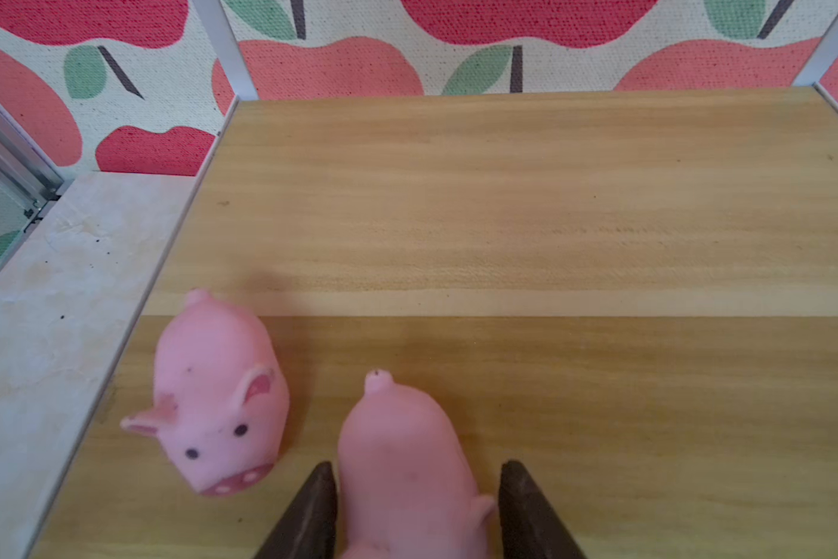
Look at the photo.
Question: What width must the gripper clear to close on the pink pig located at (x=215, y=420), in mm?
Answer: 36 millimeters

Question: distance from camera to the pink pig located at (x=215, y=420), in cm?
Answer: 9.4 centimeters

